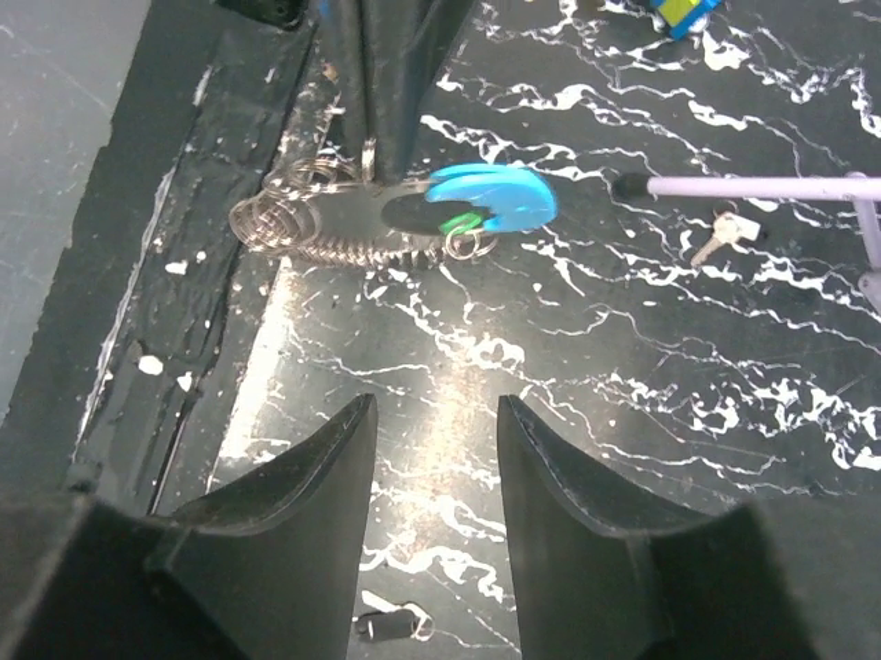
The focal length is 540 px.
The key appears at a camera distance of forty-five centimetres.
The TCP must translate sideways to align with the key, by twenty-four centimetres right.
